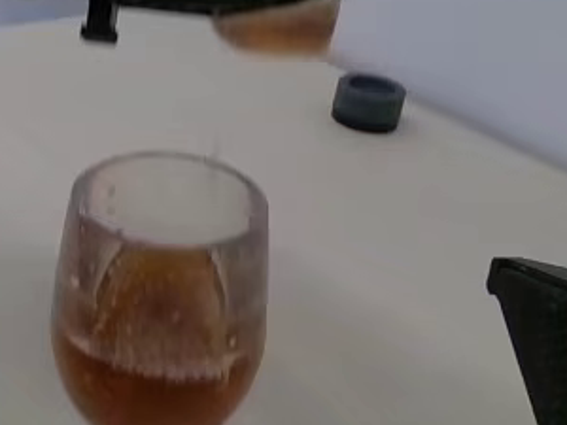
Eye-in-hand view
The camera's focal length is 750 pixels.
Q: Is pixel (405, 82) less than 200 centimeters out from the lens?
A: yes
Q: How far back from the lens is pixel (412, 84)? Report lengths in cm. A rough figure will do.
A: The camera is 77 centimeters from pixel (412, 84).
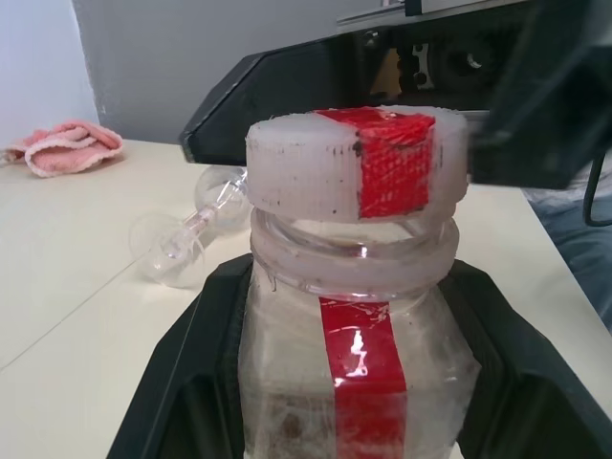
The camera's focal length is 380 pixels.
Q: Is pixel (498, 294) less than 15 centimeters out from the lens?
A: yes
Q: How far back from the lens is pixel (270, 362)? Report lengths in cm. A rough figure will do.
A: The camera is 6 centimeters from pixel (270, 362).
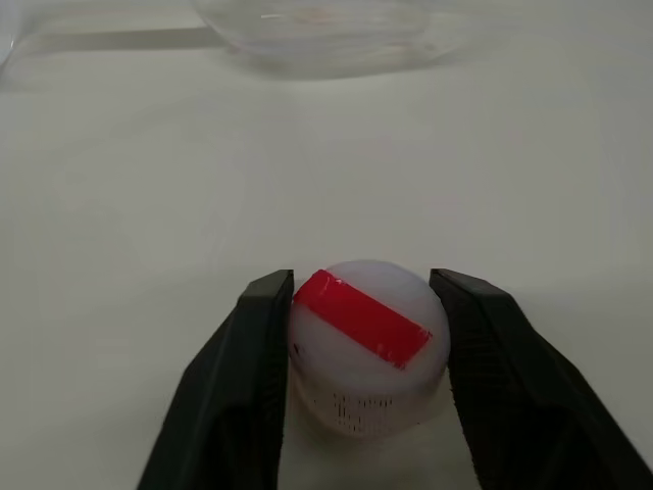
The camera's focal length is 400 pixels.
Q: Is the cap at (365, 345) less than 20 centimeters out from the lens?
A: yes
Q: How far back from the lens is pixel (386, 333)? Report lengths in cm. A rough figure will do.
A: The camera is 8 centimeters from pixel (386, 333).
